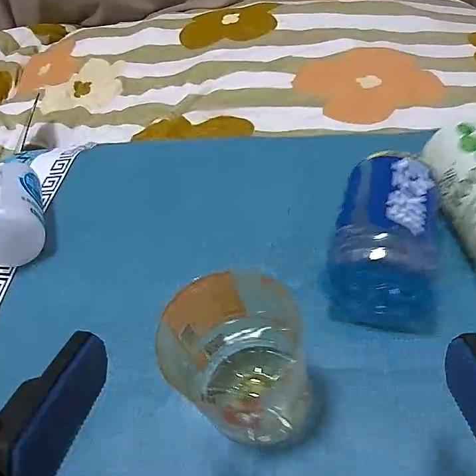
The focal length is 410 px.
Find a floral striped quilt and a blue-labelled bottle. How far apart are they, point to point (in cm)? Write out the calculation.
Floral striped quilt: pixel (313, 64), depth ≈ 80.6 cm
Blue-labelled bottle: pixel (383, 246), depth ≈ 19.8 cm
Gap in the image plane ≈ 34.3 cm
Depth gap = 80.6 - 19.8 = 60.8 cm
Straight-line distance = sqrt(gap in the image plane^2 + depth gap^2) = sqrt(34.3^2 + 60.8^2) = 69.8 cm
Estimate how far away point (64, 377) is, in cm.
8.1
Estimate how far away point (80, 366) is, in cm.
8.9
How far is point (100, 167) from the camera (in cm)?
37.2
